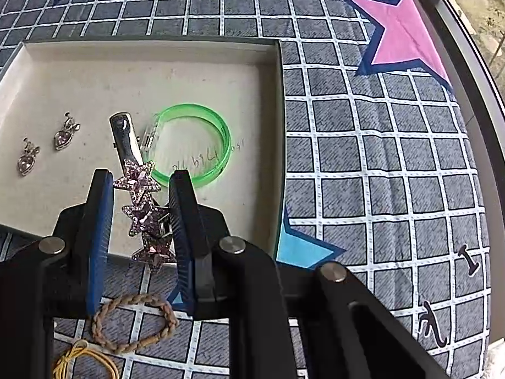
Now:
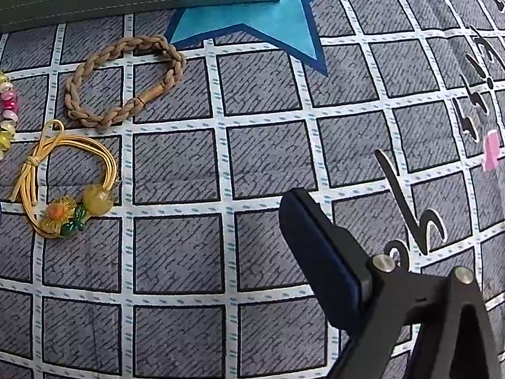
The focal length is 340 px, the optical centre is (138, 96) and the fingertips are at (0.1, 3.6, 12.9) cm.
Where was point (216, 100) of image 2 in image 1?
[192, 352]
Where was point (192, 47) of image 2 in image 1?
[186, 311]
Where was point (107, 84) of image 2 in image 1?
[122, 321]
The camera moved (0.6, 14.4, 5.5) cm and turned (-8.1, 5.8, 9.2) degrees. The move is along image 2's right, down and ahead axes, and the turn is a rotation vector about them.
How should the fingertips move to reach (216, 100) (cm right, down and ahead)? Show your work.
In image 1: (192, 352)
Lens distortion: too large to triangulate
Depth by eye ≈ 16.0 cm
Right of the camera = (x − centre x) × depth / focal length = (216 − 138) × 16.0 / 340 = 3.7 cm
Down from the camera = (y − centre y) × depth / focal length = (100 − 96) × 16.0 / 340 = 0.2 cm
Offset = (right, down, depth) − fingertips = (3.7, 0.2, 16.0) − (0.1, 3.6, 12.9) = (3.6, -3.4, 3.1) cm
Would the fingertips close on that exact spot? no
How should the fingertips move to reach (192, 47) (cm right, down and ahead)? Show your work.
In image 1: (186, 311)
Lens distortion: too large to triangulate
Depth by eye ≈ 17.6 cm
Right of the camera = (x − centre x) × depth / focal length = (192 − 138) × 17.6 / 340 = 2.8 cm
Down from the camera = (y − centre y) × depth / focal length = (47 − 96) × 17.6 / 340 = -2.5 cm
Offset = (right, down, depth) − fingertips = (2.8, -2.5, 17.6) − (0.1, 3.6, 12.9) = (2.7, -6.1, 4.7) cm
Would the fingertips close on that exact spot? no
